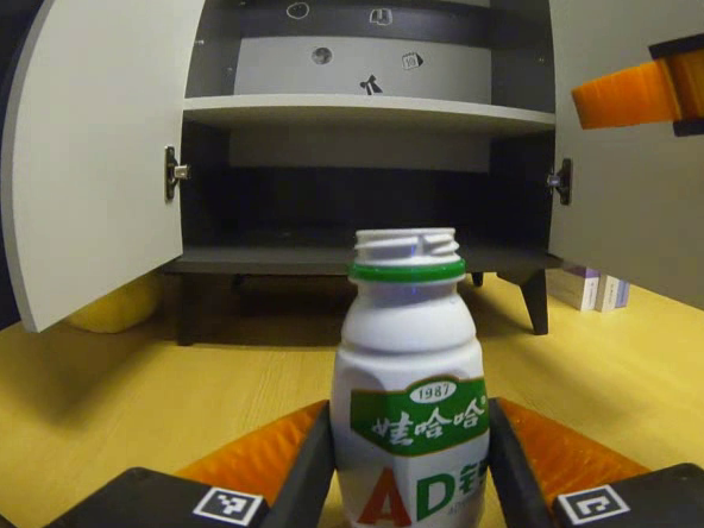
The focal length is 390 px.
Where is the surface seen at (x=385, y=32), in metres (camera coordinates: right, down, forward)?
(0.049, -0.504, 0.608)

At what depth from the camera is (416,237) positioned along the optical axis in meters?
0.110

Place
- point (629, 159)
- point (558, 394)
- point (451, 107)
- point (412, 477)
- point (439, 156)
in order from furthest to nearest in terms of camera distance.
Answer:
point (439, 156)
point (451, 107)
point (558, 394)
point (629, 159)
point (412, 477)

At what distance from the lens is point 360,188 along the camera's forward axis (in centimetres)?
66.2

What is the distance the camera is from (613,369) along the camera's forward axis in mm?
358

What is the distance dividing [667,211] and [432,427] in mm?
298

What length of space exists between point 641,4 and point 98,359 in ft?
2.492

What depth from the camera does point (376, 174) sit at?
65.4 centimetres

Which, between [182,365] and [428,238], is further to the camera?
[182,365]

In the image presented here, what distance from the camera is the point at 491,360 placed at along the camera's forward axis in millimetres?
414

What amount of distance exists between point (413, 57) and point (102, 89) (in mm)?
590

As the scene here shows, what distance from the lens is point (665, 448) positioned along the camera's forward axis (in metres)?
0.211

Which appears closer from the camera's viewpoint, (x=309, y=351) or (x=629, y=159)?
(x=629, y=159)

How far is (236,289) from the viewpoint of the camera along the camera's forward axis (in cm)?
66.6

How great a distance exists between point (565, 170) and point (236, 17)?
2.041ft

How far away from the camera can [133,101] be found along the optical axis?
0.279m

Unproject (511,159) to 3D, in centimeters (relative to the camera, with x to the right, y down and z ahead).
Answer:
(25.5, -19.0, 55.2)

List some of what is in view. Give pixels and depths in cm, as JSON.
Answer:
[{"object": "bottle", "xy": [412, 407], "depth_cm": 10.6}, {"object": "bench", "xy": [126, 396], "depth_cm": 33.3}]
